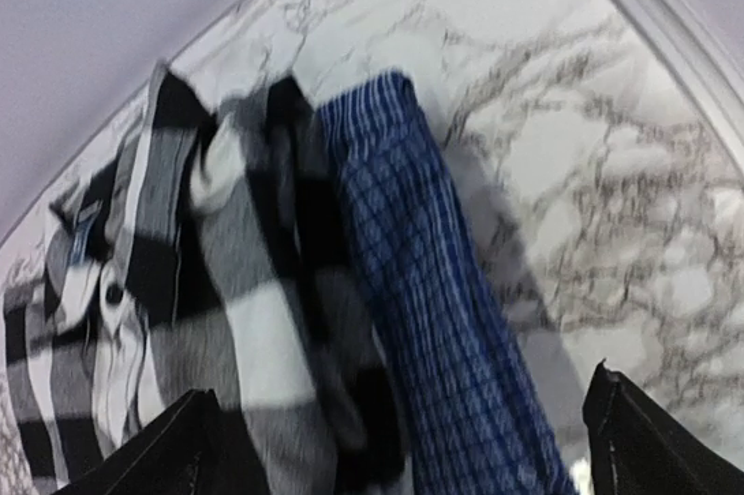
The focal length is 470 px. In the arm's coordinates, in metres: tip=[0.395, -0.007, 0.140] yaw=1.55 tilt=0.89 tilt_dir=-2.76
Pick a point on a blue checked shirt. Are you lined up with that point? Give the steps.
Blue checked shirt: pixel (508, 453)
Going straight down, the gripper lands at: (512, 372)
Offset right in the picture ≈ 0.013 m
Offset up in the picture ≈ -0.022 m
Picture right, in the arm's axes = (cos(yaw), sin(yaw)) = (cos(1.55), sin(1.55)) = (0.021, 1.000)
Picture up, in the arm's axes = (-sin(yaw), cos(yaw)) = (-1.000, 0.021)
Move = offset right * picture right + offset up * picture up = 0.013 * (0.021, 1.000) + (-0.022) * (-1.000, 0.021) = (0.022, 0.013) m
Goal = tip + move = (0.395, -0.007) + (0.022, 0.013) = (0.417, 0.006) m
Distance to move = sqrt(0.022^2 + 0.013^2) = 0.026 m
Lined up (within 0.02 m)? 0.026 >= 0.02, so no
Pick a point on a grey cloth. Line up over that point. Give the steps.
Grey cloth: pixel (197, 273)
Going straight down, the gripper lands at: (512, 372)
Offset right in the picture ≈ -0.084 m
Offset up in the picture ≈ 0.038 m
Picture right, in the arm's axes = (cos(yaw), sin(yaw)) = (cos(1.55), sin(1.55)) = (0.021, 1.000)
Picture up, in the arm's axes = (-sin(yaw), cos(yaw)) = (-1.000, 0.021)
Move = offset right * picture right + offset up * picture up = -0.084 * (0.021, 1.000) + 0.038 * (-1.000, 0.021) = (-0.040, -0.083) m
Goal = tip + move = (0.395, -0.007) + (-0.040, -0.083) = (0.355, -0.090) m
Distance to move = sqrt((-0.040)^2 + (-0.083)^2) = 0.092 m
Lined up before moving (within 0.02 m)? 0.092 >= 0.02, so no
